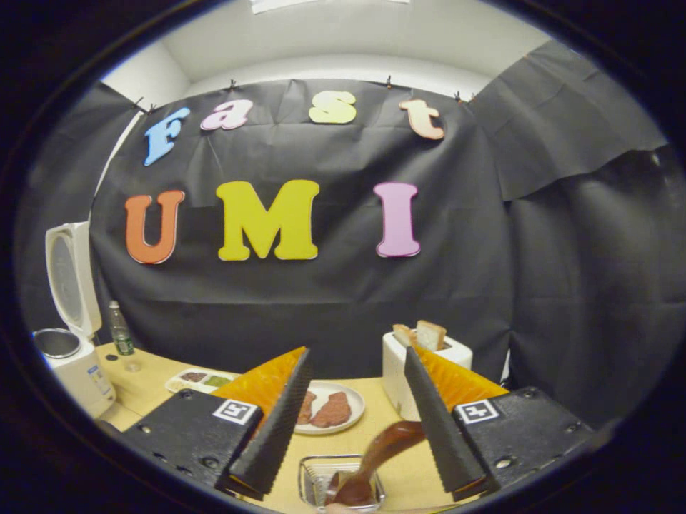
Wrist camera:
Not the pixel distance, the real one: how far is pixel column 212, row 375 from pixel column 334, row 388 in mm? 331 mm
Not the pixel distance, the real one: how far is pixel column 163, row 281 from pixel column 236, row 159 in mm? 583 mm
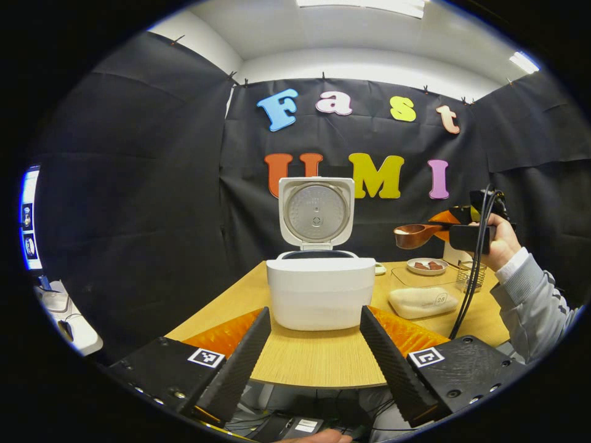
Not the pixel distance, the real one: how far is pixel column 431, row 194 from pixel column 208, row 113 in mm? 1492 mm
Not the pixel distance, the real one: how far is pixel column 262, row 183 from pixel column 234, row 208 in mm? 233 mm
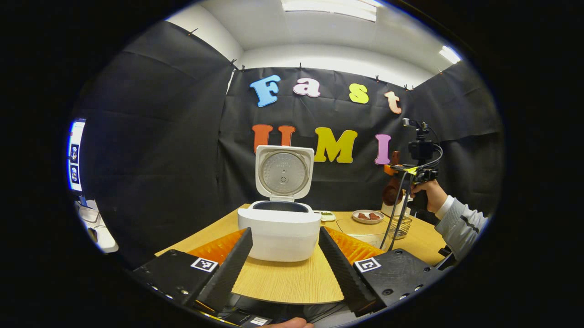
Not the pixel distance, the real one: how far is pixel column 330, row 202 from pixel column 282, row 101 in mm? 1008 mm
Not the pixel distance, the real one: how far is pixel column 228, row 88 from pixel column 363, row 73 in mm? 1356 mm
